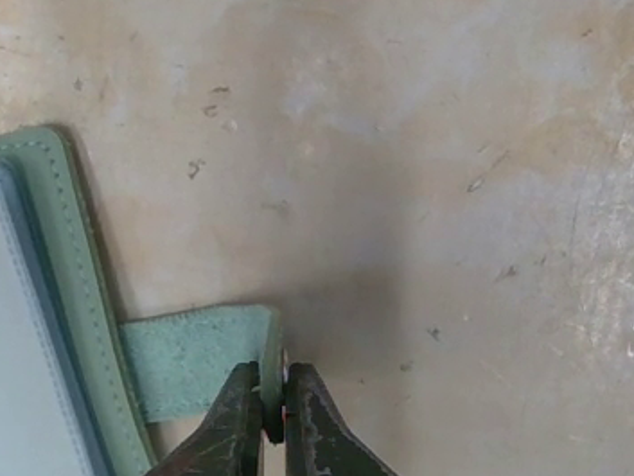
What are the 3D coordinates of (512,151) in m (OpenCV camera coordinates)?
(0.035, -0.015, 0.139)

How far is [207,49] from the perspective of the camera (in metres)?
0.142

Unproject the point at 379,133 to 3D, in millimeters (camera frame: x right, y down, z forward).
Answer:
(11, -19, 141)

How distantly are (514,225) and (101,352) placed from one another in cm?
8.4

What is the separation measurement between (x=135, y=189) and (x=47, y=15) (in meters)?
0.036

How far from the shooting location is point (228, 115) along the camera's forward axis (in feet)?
0.472

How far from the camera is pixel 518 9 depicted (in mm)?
134

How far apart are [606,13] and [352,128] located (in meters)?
0.046

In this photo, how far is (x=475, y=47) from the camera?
0.446ft

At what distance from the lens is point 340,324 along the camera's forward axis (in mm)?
150

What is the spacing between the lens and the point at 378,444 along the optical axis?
155 mm

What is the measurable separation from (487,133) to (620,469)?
0.070 metres

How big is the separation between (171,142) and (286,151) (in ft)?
0.072

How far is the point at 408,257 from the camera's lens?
14.6cm

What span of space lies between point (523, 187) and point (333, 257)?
3.7cm

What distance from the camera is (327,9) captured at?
0.451ft

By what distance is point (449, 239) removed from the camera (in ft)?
0.472

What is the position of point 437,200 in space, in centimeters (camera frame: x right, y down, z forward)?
(2.2, -0.7, 14.2)
